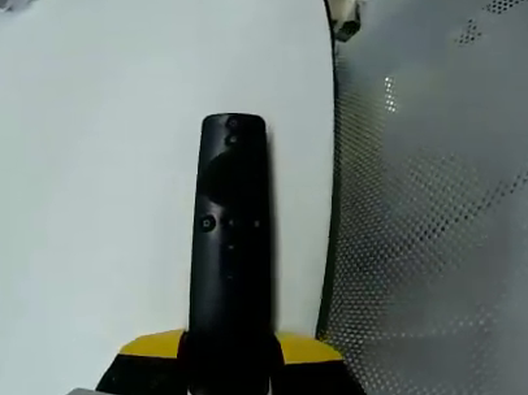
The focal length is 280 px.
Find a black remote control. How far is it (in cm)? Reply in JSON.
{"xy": [228, 343], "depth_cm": 9.9}
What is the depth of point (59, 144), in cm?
15.8
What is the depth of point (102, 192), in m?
0.146
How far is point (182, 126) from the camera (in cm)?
16.3
